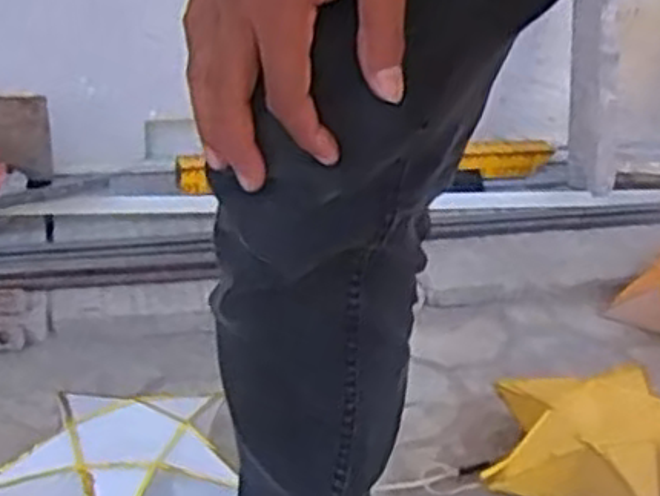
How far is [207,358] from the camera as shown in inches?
43.75

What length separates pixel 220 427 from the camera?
38.04 inches

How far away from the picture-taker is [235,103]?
46.8 centimetres

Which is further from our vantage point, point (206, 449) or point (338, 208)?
point (206, 449)

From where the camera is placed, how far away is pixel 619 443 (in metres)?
0.914

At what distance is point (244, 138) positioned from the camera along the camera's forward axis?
47.8 cm

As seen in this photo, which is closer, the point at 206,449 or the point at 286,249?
the point at 286,249

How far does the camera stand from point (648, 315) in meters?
1.269

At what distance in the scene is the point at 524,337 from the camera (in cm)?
122.2

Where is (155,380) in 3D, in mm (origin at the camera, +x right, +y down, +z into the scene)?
(-201, 152, 1082)

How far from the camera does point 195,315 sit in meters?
1.155

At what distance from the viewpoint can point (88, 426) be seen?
872mm

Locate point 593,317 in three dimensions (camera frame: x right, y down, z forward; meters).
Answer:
(0.356, 0.094, 1.288)

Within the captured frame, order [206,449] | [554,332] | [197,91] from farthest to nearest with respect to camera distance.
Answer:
[554,332] > [206,449] > [197,91]

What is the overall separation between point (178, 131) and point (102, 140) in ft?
0.409

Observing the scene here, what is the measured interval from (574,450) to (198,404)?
37.1 centimetres

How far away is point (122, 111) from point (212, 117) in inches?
39.37

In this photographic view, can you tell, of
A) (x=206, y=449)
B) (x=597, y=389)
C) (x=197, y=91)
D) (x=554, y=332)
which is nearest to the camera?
(x=197, y=91)

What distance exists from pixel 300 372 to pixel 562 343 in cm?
70.1

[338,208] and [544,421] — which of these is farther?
[544,421]

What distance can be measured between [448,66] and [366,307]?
0.151 meters

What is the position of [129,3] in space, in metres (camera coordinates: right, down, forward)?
(-0.289, -0.350, 1.385)

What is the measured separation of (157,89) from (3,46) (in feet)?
0.769
